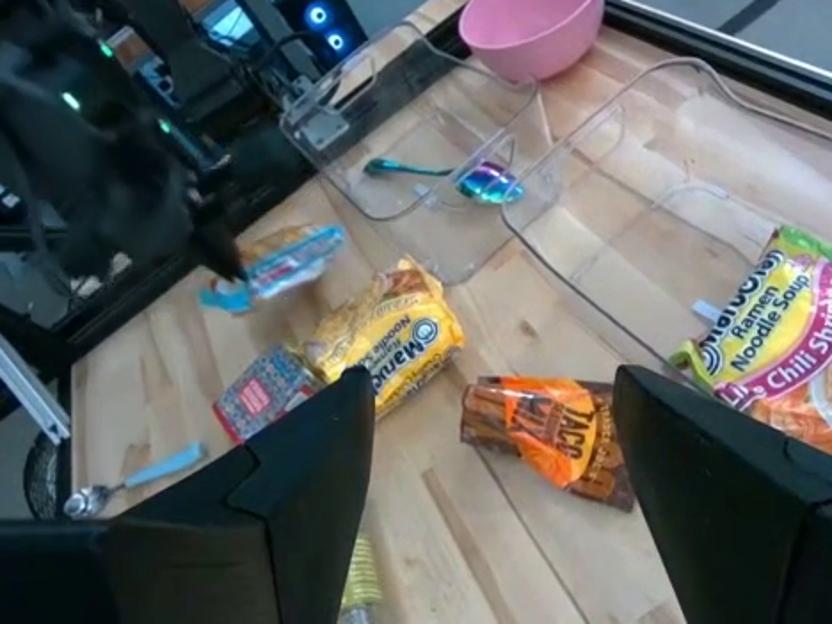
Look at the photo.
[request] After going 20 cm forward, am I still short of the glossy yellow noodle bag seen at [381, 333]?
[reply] yes
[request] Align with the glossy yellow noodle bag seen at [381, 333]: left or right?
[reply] left
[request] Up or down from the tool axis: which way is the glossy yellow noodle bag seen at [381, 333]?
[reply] down
